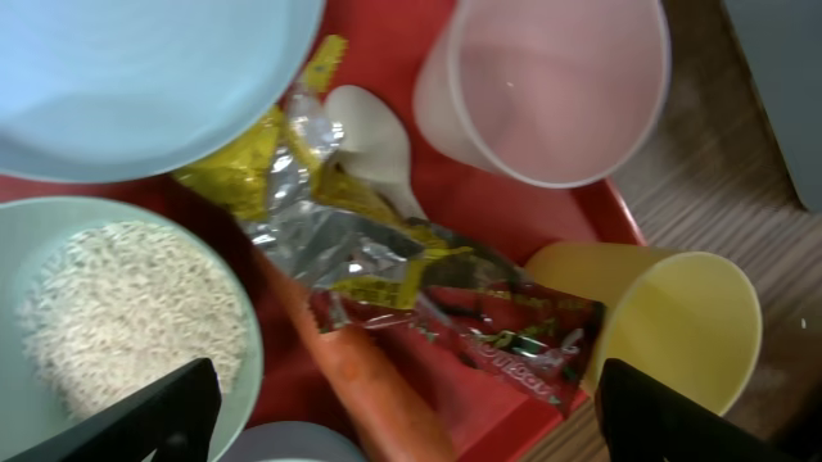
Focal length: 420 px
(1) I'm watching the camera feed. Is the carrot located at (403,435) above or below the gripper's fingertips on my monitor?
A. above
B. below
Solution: B. below
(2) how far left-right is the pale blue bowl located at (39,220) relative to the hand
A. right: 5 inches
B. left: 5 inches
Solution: B. left: 5 inches
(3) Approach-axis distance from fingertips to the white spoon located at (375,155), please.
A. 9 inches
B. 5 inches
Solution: B. 5 inches
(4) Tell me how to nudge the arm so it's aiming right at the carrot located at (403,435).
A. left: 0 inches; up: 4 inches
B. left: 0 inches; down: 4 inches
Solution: B. left: 0 inches; down: 4 inches
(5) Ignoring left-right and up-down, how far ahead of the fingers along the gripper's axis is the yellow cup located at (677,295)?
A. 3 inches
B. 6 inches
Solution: A. 3 inches
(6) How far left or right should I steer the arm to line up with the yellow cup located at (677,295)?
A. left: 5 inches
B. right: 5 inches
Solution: B. right: 5 inches
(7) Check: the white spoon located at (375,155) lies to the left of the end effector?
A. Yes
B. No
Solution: A. Yes
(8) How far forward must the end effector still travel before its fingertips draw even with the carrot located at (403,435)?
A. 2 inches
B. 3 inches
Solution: A. 2 inches
